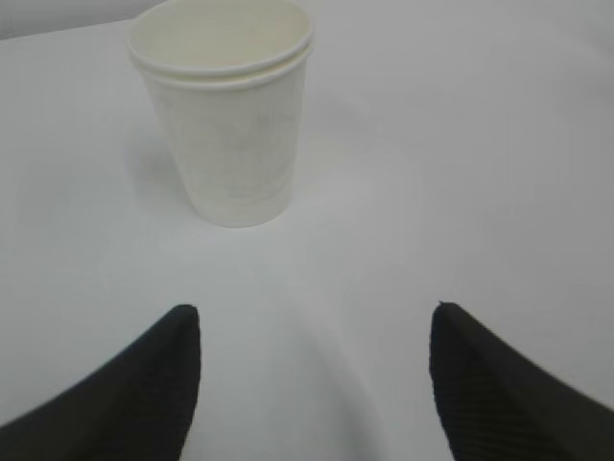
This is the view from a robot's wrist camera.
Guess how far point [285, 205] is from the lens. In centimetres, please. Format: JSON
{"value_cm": 24.2}
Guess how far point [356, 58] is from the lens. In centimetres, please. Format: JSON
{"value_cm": 36.3}
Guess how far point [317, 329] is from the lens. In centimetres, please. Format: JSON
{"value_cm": 19.5}
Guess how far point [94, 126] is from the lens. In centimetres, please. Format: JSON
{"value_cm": 29.3}
